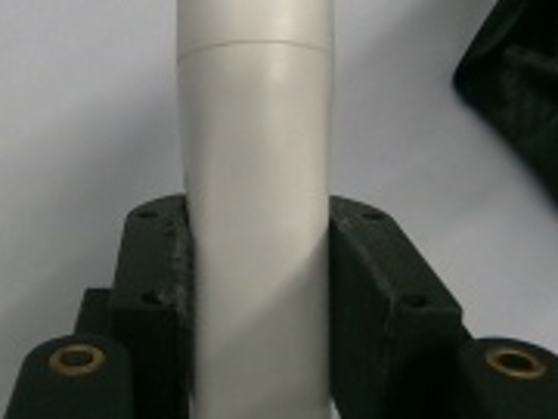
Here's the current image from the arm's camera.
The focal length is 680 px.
how far is it the spot at x=165, y=370 to the white plastic tube near x=255, y=209
A: 1.4 centimetres
B: 2.7 centimetres
B: 2.7 centimetres
What is the direct line distance between the spot at x=268, y=280 and the spot at x=426, y=355? (in centimetres)
2.5 centimetres
Estimate the camera's range to the white plastic tube near x=255, y=209.
A: 2.1 centimetres
B: 4.4 centimetres
C: 9.3 centimetres
D: 19.7 centimetres
C: 9.3 centimetres
